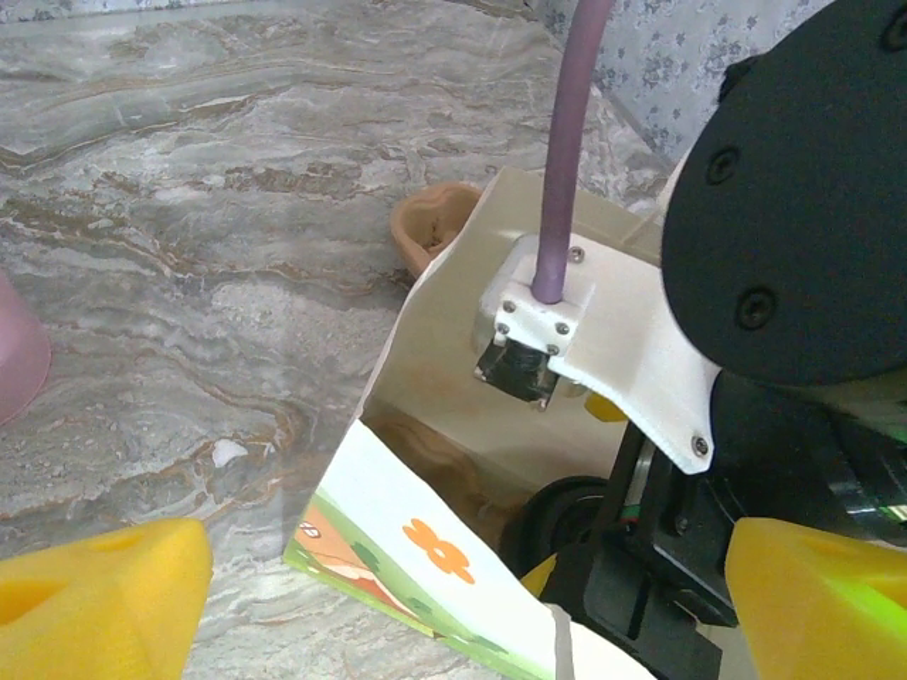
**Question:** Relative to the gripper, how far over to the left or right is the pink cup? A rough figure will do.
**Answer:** 261mm to the left

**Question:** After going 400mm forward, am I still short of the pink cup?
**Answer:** no

